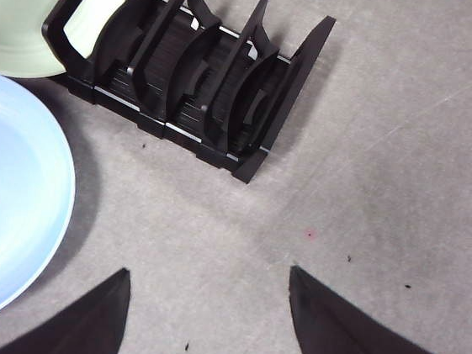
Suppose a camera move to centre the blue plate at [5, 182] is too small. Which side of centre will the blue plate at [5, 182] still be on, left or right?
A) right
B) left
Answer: B
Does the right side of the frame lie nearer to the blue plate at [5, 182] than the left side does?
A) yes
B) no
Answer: B
